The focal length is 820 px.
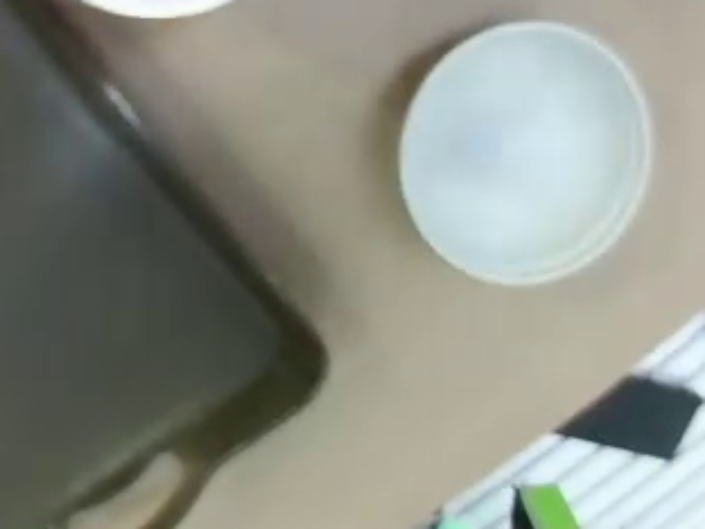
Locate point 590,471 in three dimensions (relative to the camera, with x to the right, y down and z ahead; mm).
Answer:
(202, 173, 656)

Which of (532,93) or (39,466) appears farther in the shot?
(39,466)

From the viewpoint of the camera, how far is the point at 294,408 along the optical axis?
39.2 centimetres

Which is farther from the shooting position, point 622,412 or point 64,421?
point 622,412

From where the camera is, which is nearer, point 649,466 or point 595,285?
point 595,285

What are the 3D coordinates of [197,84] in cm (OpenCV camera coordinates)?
(-7.0, -8.2, 36.3)

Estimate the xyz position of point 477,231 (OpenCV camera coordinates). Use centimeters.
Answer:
(6.1, -1.5, 39.3)

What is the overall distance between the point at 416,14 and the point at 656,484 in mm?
498

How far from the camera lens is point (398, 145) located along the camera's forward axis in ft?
1.266

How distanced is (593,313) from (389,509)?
0.515 feet

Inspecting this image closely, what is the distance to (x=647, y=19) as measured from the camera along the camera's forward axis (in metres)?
0.382

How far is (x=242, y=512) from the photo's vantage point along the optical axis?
1.452 feet

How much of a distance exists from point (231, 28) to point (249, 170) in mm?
67

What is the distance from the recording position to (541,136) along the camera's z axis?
1.263 ft

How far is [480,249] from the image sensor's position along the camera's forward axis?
1.272 ft

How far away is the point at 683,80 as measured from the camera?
0.395 metres

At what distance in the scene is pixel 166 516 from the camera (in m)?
0.397

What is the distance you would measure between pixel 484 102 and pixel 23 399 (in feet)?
0.905

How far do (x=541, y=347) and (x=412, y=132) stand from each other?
0.469ft

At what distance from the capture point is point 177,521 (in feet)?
1.303

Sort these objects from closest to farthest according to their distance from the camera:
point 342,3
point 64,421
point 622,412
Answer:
point 342,3 < point 64,421 < point 622,412

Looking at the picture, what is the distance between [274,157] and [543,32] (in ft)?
0.447

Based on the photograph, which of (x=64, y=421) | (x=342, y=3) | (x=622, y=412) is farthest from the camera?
(x=622, y=412)
